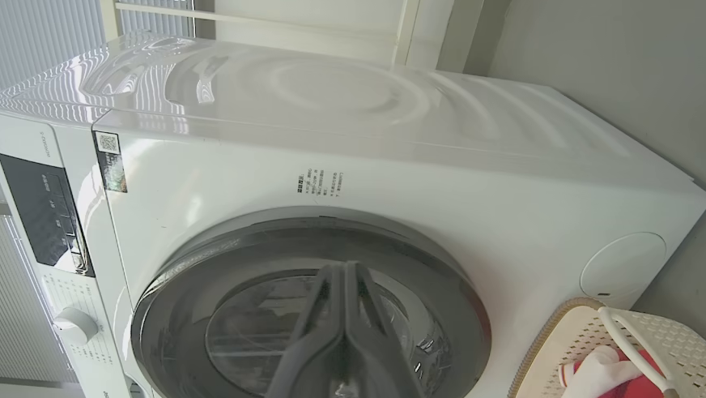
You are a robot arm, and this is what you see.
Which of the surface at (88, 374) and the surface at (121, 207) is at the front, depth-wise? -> The surface at (121, 207).
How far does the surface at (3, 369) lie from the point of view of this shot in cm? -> Approx. 168.7 cm.
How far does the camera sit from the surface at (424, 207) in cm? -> Approx. 43.0 cm.
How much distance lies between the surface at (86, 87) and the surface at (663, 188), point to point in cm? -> Approx. 67.1 cm.
